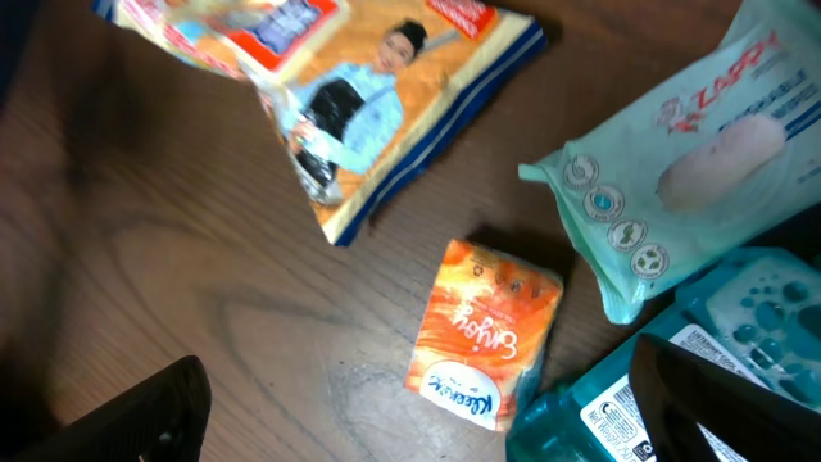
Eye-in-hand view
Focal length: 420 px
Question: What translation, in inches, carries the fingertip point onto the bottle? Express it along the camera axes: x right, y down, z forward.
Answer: [4.5, -0.2, 1.8]

